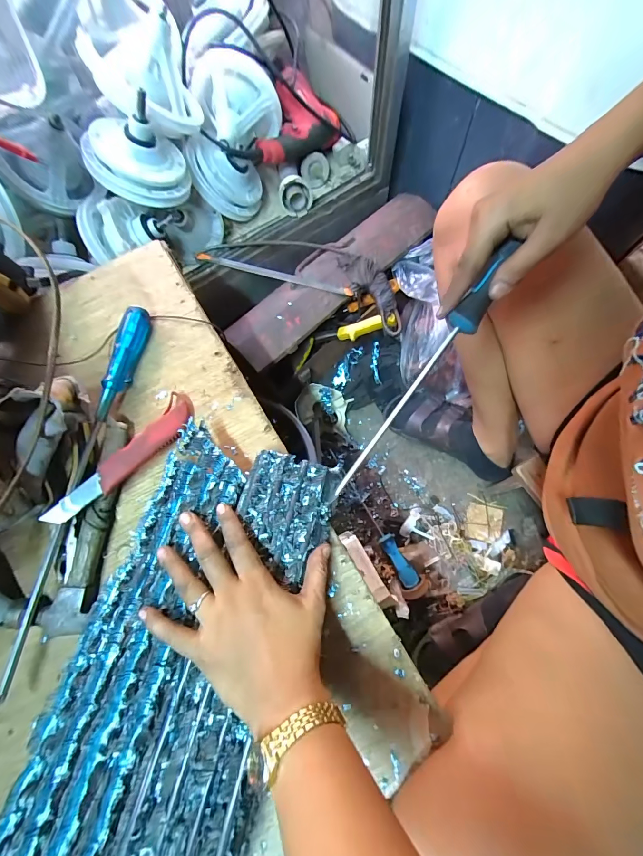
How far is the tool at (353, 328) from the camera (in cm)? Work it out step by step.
Edges: (315, 339), (381, 317)
Actual span across the line of sight ≈ 12.3 cm
Span in pixels = √((381 − 315)² + (339 − 317)²) = 70 px
Focal length ≈ 340 px
Depth = focal length × actual span ÷ span in pixels = 340 × 12.3 ÷ 70 = 59.7 cm
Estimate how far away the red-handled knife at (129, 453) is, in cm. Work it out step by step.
Edges: (56, 525), (190, 400)
Actual span across the line of sight ≈ 18.9 cm
Span in pixels = √((190 − 56)² + (525 − 400)²) = 183 px
Depth = focal length × actual span ÷ span in pixels = 340 × 18.9 ÷ 183 = 35.1 cm
